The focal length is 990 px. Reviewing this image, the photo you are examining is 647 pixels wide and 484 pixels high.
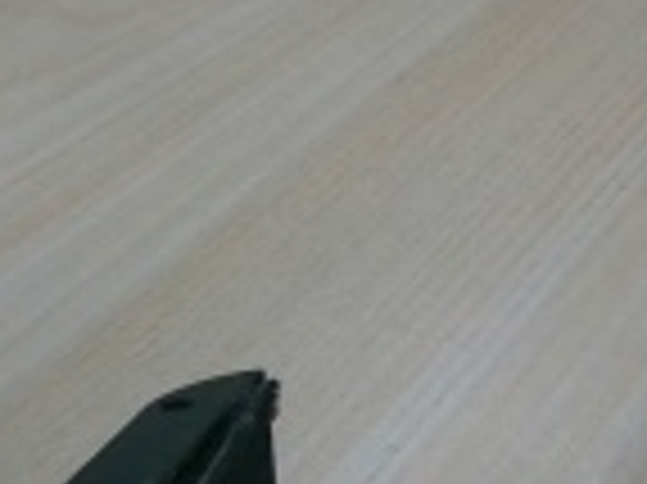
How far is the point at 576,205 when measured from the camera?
0.566ft

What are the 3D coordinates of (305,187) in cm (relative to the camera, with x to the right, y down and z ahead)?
(-0.2, -0.9, 17.6)

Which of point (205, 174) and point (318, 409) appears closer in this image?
point (318, 409)

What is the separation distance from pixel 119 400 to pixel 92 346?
0.01 meters

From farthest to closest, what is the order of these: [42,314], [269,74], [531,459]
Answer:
[269,74] > [42,314] > [531,459]

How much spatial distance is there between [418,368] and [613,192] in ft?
0.17

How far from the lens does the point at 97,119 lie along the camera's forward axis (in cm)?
18.8

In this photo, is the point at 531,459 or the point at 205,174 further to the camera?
the point at 205,174

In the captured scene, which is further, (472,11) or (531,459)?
(472,11)

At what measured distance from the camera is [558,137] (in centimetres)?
18.3

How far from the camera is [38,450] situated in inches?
5.72

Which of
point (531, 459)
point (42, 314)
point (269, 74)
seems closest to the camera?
point (531, 459)

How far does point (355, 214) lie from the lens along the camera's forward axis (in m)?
0.17

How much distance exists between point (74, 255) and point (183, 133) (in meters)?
0.03

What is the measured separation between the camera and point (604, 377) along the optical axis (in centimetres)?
14.8

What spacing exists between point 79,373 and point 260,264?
3.2cm

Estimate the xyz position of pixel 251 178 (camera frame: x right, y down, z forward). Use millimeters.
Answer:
(-11, -10, 178)

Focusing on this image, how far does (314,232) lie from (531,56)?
0.207 feet

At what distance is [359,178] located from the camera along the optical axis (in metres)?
0.18

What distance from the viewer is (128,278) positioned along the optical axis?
0.17 meters

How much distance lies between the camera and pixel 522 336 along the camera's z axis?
0.15m

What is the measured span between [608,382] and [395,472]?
37 millimetres

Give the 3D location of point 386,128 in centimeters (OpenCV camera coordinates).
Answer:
(1.2, -2.0, 18.6)
